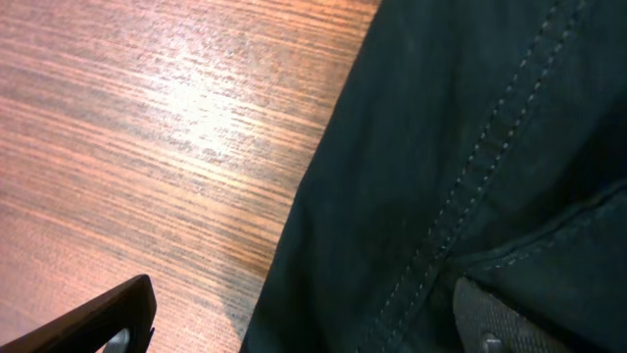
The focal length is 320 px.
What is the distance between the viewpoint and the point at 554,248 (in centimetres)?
9.4

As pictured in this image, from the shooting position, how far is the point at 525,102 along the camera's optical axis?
0.093 metres

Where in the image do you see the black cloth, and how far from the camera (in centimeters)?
(460, 177), 9.8 centimeters

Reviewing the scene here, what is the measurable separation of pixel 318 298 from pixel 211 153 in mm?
64

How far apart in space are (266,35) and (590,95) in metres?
0.100

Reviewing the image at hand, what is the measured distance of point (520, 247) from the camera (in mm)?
96

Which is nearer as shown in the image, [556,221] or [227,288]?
[556,221]

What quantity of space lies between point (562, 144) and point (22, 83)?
20.2cm

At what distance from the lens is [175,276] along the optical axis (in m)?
0.121

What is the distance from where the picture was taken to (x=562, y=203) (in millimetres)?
93

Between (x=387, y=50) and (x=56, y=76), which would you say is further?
(x=56, y=76)

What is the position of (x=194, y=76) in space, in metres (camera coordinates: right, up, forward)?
(-0.042, 0.036, 0.115)

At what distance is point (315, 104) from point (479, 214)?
6.2cm

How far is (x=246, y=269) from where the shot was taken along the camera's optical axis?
115 mm

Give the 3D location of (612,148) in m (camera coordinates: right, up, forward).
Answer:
(0.086, 0.008, 0.089)

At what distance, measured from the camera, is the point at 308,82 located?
10.7 cm

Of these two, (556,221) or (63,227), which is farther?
(63,227)

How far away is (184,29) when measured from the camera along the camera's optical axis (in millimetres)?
115
